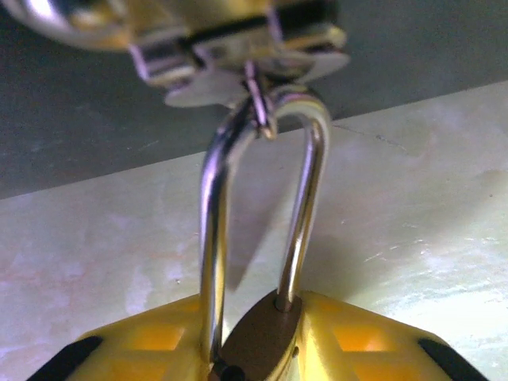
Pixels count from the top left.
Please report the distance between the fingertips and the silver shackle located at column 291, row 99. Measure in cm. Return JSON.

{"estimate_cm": 6.0}

